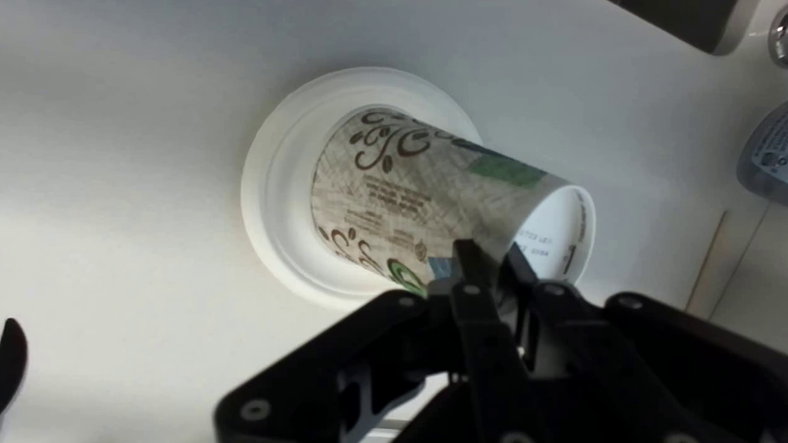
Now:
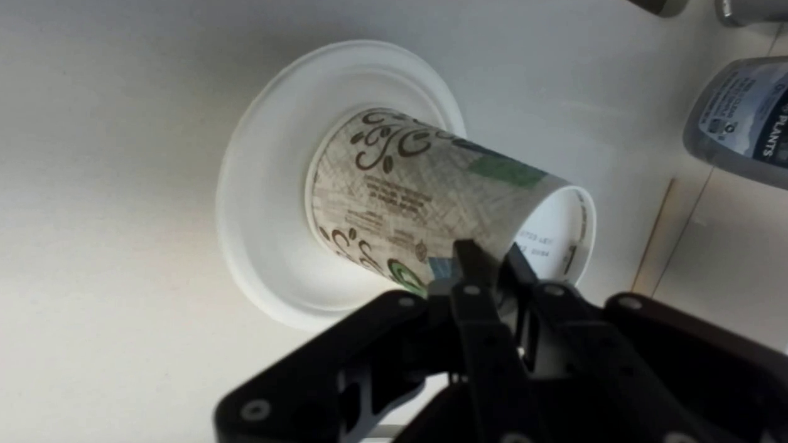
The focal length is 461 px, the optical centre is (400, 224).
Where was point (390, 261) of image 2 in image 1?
moved
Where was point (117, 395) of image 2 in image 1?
[201, 355]
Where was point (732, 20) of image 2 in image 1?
[786, 61]
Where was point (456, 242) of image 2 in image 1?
moved
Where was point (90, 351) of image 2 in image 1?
[186, 311]
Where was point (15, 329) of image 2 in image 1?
[133, 284]
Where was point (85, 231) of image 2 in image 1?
[197, 207]
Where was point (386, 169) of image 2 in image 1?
moved
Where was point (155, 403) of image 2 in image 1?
[230, 367]
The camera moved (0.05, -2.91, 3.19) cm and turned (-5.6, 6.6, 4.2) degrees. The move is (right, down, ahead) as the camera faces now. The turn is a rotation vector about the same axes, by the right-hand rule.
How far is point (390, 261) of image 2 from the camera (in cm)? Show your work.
In image 1: it moved, so can't triangulate
Depth ≈ 19.0 cm
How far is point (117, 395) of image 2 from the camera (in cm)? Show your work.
In image 1: (201, 355)
Lens distortion: small
Corrected for the turn = (201, 355) rotated by (5.6, -6.6, -4.2) degrees = (150, 330)
Shift in y = 330 - 395 = -65 px
Pixels from centre = 330 - 224 = 106 px
Depth = (focal length × move down - pixels from centre × move ahead) / shift = (461 × (-2.91) - 106 × 3.19) / (-65) = (-1341.51 - 338.14) / (-65) = -1679.65 / (-65) = 25.8 cm
